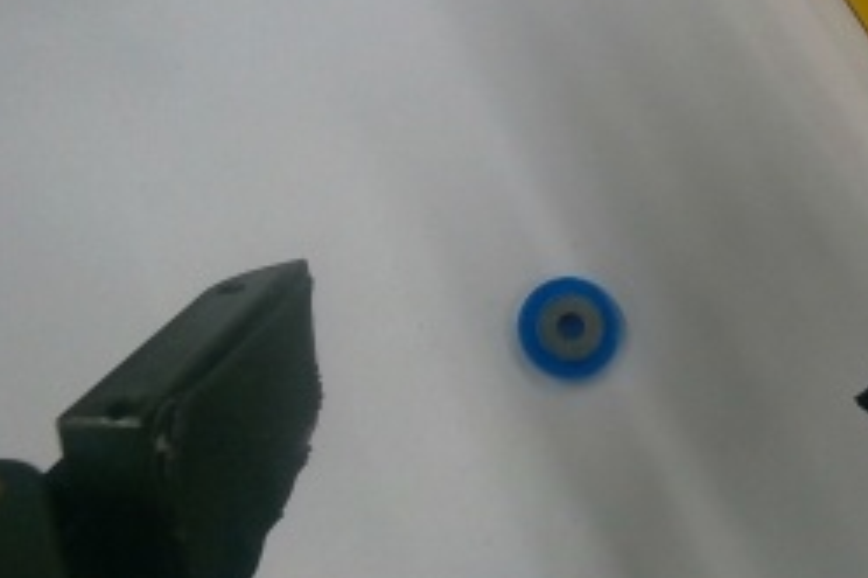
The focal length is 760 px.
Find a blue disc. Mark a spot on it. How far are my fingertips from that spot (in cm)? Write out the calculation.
Where the fingertips would meet: pixel (594, 309), depth: about 11.2 cm
Blue disc: pixel (568, 327), depth: about 21.8 cm
Ahead = object depth - fingertip depth = 21.8 - 11.2 = 10.6 cm
Right of the fingertips: about 0.1 cm
Down from the fingertips: about 1.1 cm
Distance = sqrt(ahead^2 + right^2 + down^2) = sqrt(10.6^2 + 0.1^2 + 1.1^2) = 10.7 cm
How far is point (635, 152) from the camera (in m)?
0.23
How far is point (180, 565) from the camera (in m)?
0.07
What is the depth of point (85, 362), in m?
0.21
